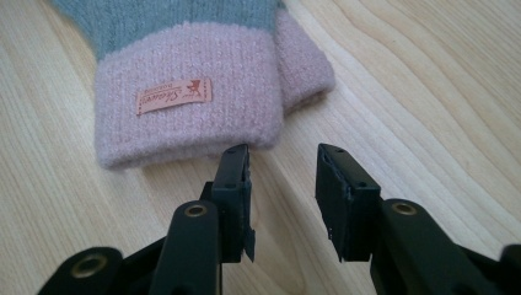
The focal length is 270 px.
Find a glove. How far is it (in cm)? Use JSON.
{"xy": [184, 51], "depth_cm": 12.4}
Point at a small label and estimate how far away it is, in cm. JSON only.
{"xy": [178, 92], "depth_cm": 11.6}
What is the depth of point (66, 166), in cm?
13.0
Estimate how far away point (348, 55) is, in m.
0.147
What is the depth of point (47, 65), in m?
0.145
